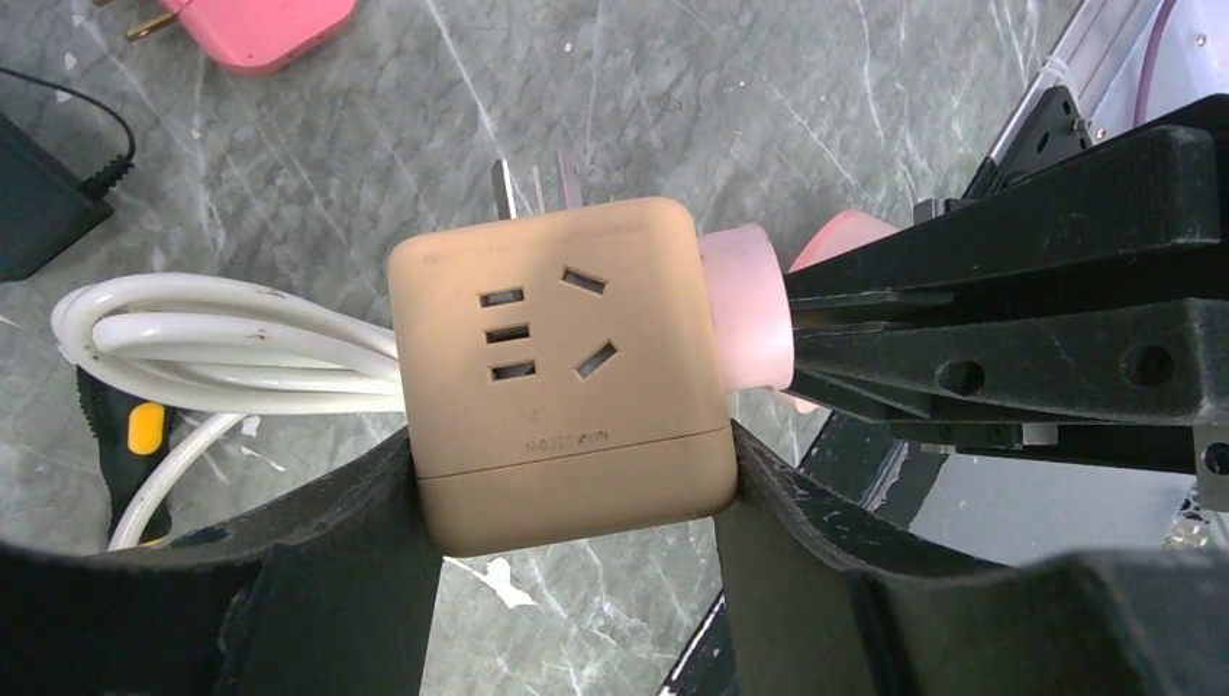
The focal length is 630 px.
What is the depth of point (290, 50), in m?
0.210
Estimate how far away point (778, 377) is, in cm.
12.4
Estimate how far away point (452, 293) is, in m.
0.107
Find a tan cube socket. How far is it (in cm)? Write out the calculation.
Pixel: (574, 445)
Edge pixels: (533, 216), (587, 536)
Span in the image = sqrt((587 - 533)**2 + (536 - 216)**2) = 325 px
Real span ~ 5.6 cm
Distance = focal length * real span / span in the image = 630 * 5.6 / 325 = 10.9 cm
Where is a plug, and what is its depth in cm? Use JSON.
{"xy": [254, 35], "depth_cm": 20.5}
